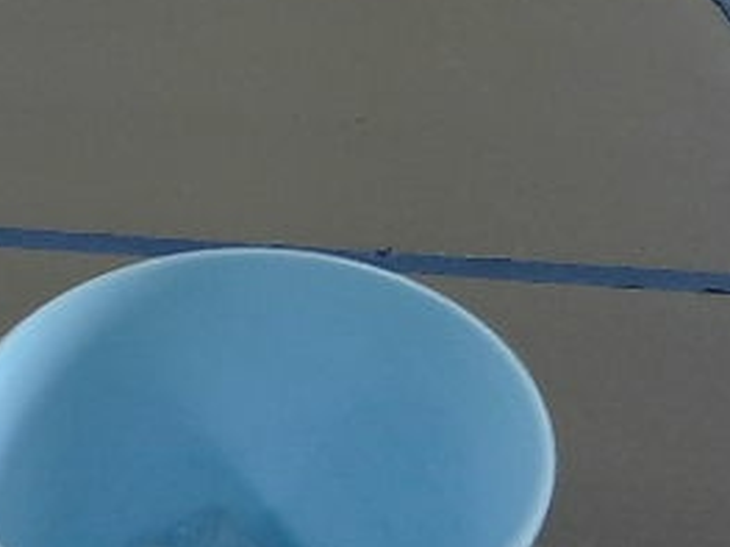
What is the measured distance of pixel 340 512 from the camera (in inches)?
8.37

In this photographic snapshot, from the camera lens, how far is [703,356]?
33.0 cm

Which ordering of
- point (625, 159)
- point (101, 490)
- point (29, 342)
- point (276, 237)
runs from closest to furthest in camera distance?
1. point (29, 342)
2. point (101, 490)
3. point (276, 237)
4. point (625, 159)

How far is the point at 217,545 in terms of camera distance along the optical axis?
0.21 m

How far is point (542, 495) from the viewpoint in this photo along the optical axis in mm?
159

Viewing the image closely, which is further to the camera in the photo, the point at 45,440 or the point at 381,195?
the point at 381,195

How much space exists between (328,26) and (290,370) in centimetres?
30.2

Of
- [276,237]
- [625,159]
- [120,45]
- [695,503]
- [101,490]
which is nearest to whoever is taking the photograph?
[101,490]

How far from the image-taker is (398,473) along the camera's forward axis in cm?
20.4

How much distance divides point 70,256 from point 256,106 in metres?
0.10

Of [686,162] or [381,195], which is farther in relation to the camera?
[686,162]

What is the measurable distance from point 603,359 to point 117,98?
19.3 cm

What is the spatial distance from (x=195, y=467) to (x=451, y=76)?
0.27 meters

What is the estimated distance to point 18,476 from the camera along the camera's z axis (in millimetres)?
180

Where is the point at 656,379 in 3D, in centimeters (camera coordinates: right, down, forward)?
(7.0, 2.5, 32.1)

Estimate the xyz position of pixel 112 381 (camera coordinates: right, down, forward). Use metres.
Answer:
(-0.039, 0.017, 0.196)

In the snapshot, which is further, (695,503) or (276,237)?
(276,237)

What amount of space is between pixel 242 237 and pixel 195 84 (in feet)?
0.32

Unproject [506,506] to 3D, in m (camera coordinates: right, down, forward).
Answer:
(0.019, 0.032, 0.179)

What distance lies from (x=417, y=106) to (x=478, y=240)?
0.08 metres

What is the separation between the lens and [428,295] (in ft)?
0.62

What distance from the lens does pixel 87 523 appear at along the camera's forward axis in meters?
0.20

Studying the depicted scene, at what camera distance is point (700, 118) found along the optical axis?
1.444 feet
